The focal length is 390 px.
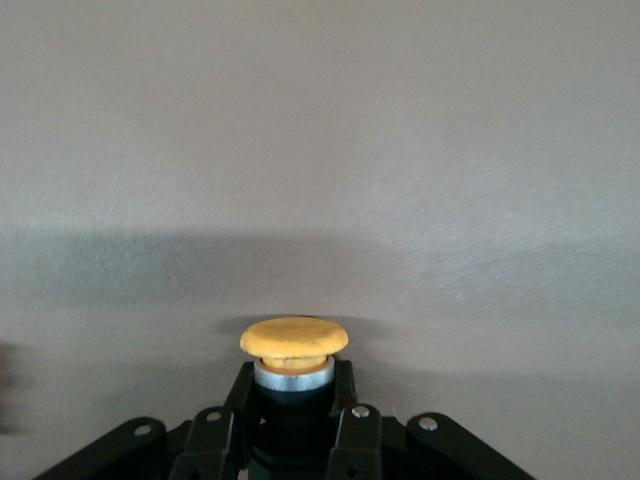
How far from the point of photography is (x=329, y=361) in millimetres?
144

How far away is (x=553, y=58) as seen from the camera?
16.9 centimetres

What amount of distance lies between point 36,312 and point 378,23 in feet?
0.657

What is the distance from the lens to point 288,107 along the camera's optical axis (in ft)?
0.563

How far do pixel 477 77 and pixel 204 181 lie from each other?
0.129 m

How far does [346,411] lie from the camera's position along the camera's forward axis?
4.66 inches

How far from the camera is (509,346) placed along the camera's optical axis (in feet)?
0.537

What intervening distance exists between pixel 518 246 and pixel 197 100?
155mm

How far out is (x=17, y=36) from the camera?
17.7 cm

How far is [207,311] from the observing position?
168 millimetres

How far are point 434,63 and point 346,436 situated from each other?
0.154 meters

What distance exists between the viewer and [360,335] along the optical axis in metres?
0.166

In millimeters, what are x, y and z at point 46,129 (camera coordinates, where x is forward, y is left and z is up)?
(175, 126, 51)

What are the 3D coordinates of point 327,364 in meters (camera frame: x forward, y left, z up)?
(0.142, -0.002, -0.045)

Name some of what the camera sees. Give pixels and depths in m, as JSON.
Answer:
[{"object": "yellow button", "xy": [293, 344], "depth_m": 0.137}]
